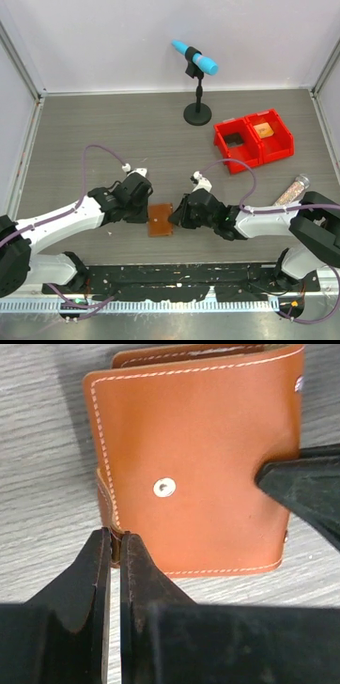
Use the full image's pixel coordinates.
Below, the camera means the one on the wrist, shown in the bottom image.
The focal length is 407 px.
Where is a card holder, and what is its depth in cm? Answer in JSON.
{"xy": [201, 443], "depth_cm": 16.1}
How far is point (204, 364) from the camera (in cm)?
14.5
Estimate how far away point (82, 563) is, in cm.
10.8
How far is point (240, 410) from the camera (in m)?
0.15
